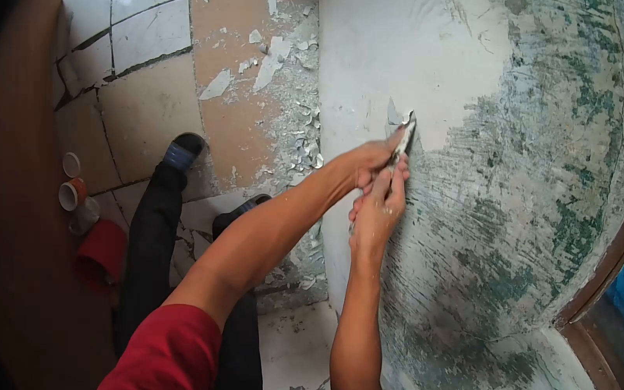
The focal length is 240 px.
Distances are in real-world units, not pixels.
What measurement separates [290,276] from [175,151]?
856 mm

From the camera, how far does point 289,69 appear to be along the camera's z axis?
709 millimetres

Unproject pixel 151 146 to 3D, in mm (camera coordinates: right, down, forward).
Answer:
(-567, -171, 694)

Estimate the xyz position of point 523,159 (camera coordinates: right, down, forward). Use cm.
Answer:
(21.6, -3.8, 17.2)

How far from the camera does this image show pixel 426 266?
38.2cm

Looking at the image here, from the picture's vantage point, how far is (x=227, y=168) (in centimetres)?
84.1

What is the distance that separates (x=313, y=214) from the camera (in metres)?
0.301

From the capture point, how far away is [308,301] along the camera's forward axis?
133.8cm

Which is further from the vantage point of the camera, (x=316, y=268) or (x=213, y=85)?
(x=316, y=268)

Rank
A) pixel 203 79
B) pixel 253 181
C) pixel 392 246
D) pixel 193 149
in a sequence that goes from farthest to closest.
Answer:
pixel 253 181, pixel 193 149, pixel 203 79, pixel 392 246

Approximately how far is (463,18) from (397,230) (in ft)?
1.311

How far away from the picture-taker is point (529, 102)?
0.484 ft

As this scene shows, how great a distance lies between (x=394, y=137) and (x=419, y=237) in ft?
0.593

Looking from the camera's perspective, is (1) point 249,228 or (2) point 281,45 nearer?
(1) point 249,228

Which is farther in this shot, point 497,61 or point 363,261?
point 363,261

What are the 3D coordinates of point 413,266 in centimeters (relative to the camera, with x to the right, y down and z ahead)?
(19.7, 14.0, 42.3)

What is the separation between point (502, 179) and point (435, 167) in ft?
0.401

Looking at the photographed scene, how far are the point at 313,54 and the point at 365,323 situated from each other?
0.770 metres

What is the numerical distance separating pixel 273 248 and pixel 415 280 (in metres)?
0.312

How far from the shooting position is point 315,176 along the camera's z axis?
0.309m

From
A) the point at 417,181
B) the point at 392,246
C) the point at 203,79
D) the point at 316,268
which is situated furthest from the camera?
the point at 316,268

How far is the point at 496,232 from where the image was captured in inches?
8.79

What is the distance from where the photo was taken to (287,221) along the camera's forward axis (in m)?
0.276
